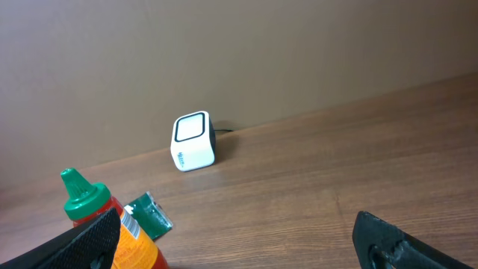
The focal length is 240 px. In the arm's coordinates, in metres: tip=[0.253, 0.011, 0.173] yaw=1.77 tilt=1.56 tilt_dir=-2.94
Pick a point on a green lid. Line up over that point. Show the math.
Green lid: pixel (90, 195)
Where the gripper would land: below the image
Error right in the image ≈ -0.147 m
Error up in the image ≈ 0.099 m
Image right, in the arm's axes = (cos(yaw), sin(yaw)) = (cos(1.77), sin(1.77)) = (-0.198, 0.980)
Image up, in the arm's axes = (-sin(yaw), cos(yaw)) = (-0.980, -0.198)
Move = error right * image right + error up * image up = -0.147 * (-0.198, 0.980) + 0.099 * (-0.980, -0.198) = (-0.068, -0.164) m
Target = tip + move = (0.253, 0.011) + (-0.068, -0.164) = (0.185, -0.153) m
Distance to move = sqrt((-0.068)^2 + (-0.164)^2) = 0.178 m
Lined up before moving (within 0.02 m)? 0.178 >= 0.02, so no
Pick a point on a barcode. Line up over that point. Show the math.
Barcode: pixel (128, 221)
Where the gripper would land: below the image
Error right in the image ≈ -0.136 m
Error up in the image ≈ 0.108 m
Image right, in the arm's axes = (cos(yaw), sin(yaw)) = (cos(1.77), sin(1.77)) = (-0.198, 0.980)
Image up, in the arm's axes = (-sin(yaw), cos(yaw)) = (-0.980, -0.198)
Move = error right * image right + error up * image up = -0.136 * (-0.198, 0.980) + 0.108 * (-0.980, -0.198) = (-0.079, -0.155) m
Target = tip + move = (0.253, 0.011) + (-0.079, -0.155) = (0.174, -0.144) m
Distance to move = sqrt((-0.079)^2 + (-0.155)^2) = 0.174 m
Lined up before moving (within 0.02 m)? 0.174 >= 0.02, so no
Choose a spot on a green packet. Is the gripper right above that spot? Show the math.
Green packet: pixel (145, 210)
Where the gripper would land: below the image
Error right in the image ≈ -0.229 m
Error up in the image ≈ 0.261 m
Image right, in the arm's axes = (cos(yaw), sin(yaw)) = (cos(1.77), sin(1.77)) = (-0.198, 0.980)
Image up, in the arm's axes = (-sin(yaw), cos(yaw)) = (-0.980, -0.198)
Move = error right * image right + error up * image up = -0.229 * (-0.198, 0.980) + 0.261 * (-0.980, -0.198) = (-0.210, -0.276) m
Target = tip + move = (0.253, 0.011) + (-0.210, -0.276) = (0.043, -0.265) m
Distance to move = sqrt((-0.210)^2 + (-0.276)^2) = 0.347 m
Lined up (within 0.02 m)? 0.347 >= 0.02, so no
